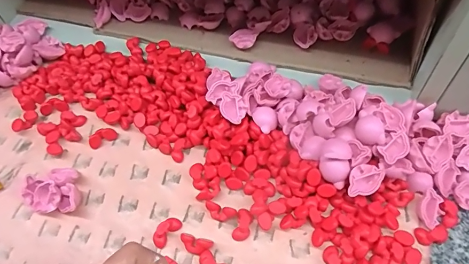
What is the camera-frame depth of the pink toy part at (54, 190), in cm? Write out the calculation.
Opposite edges: (21, 194), (80, 194)
True size across the view ≈ 6.0 cm
Size in pixels = 80 − 21 = 59 px
Focal length ≈ 370 px
Depth = focal length × true size / size in pixels = 370 × 6.0 / 59 = 37.6 cm
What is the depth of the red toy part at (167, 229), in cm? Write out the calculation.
Opposite edges: (178, 219), (155, 245)
True size across the view ≈ 3.4 cm
Size in pixels = √((178 − 155)² + (245 − 219)²) = 35 px
Depth = focal length × true size / size in pixels = 370 × 3.4 / 35 = 35.9 cm
